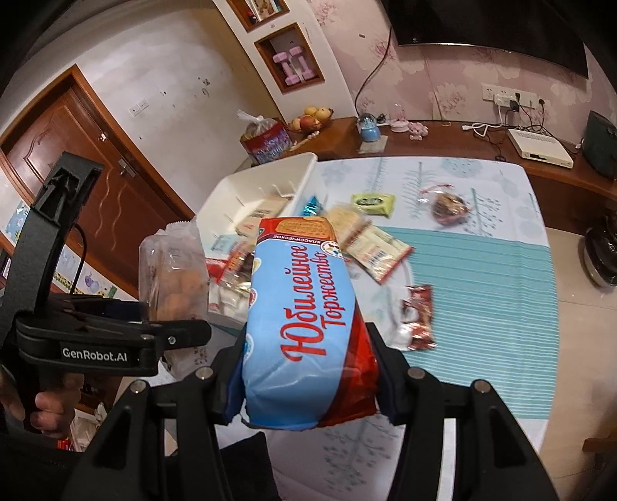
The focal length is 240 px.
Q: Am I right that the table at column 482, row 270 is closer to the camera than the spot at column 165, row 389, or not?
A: no
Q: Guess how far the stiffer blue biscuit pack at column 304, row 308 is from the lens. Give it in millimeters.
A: approximately 100 millimeters
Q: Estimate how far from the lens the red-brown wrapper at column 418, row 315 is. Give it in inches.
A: approximately 9 inches
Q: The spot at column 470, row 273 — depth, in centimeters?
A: approximately 24 centimeters
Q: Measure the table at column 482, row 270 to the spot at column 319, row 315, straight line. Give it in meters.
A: approximately 0.25 meters
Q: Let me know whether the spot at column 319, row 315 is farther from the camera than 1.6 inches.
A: yes
